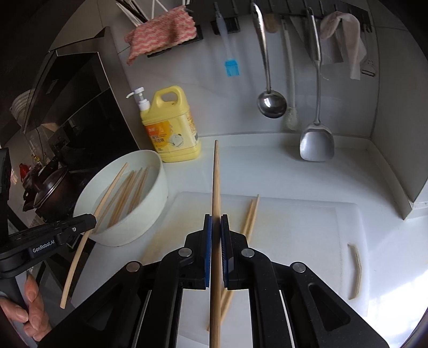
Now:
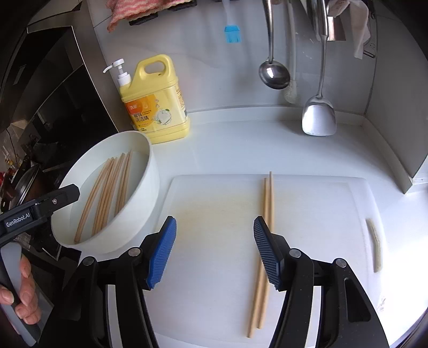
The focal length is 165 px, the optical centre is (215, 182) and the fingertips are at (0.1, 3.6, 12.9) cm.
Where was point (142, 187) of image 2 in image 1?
[149, 198]
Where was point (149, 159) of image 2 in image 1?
[158, 175]
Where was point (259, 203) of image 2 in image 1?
[242, 221]
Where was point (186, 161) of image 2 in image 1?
[192, 180]
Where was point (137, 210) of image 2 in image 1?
[145, 215]
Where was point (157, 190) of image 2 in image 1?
[164, 201]
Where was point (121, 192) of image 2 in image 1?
[135, 199]
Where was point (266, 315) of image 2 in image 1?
[227, 314]
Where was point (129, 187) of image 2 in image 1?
[142, 196]
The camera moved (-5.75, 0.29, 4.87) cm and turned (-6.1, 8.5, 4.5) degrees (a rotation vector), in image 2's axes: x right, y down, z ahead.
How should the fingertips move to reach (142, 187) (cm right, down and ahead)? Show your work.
Match in image 1: (149, 198)
Lens distortion: small
Without the rotation = (149, 198) rotated by (6.1, -8.5, -4.5) degrees = (120, 187)
Parallax in x = 120 − 142 = -22 px
Pixels from centre = 120 − 215 = -95 px
Depth = (focal length × move right − pixels from centre × move ahead) ÷ parallax = (165 × (-5.75) − (-95) × 4.87) ÷ (-22) = (-948.75 − (-462.65)) ÷ (-22) = -486.1 ÷ (-22) = 22.1 cm
Right of the camera ≈ -10.5 cm
Down from the camera ≈ 0.8 cm
Offset = (right, down, depth) − fingertips = (-10.5, 0.8, 22.1) − (0.1, 3.6, 12.9) = (-10.6, -2.8, 9.2) cm
Between the fingers? no
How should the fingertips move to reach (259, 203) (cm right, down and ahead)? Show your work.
Match in image 1: (242, 221)
Lens distortion: small
Without the rotation = (242, 221) rotated by (6.1, -8.5, -4.5) degrees = (219, 201)
Parallax in x = 219 − 259 = -40 px
Pixels from centre = 219 − 215 = 4 px
Depth = (focal length × move right − pixels from centre × move ahead) ÷ parallax = (165 × (-5.75) − 4 × 4.87) ÷ (-40) = (-948.75 − 19.48) ÷ (-40) = -968.23 ÷ (-40) = 24.2 cm
Right of the camera ≈ 6.7 cm
Down from the camera ≈ 3.2 cm
Offset = (right, down, depth) − fingertips = (6.7, 3.2, 24.2) − (0.1, 3.6, 12.9) = (6.6, -0.4, 11.3) cm
Between the fingers? no
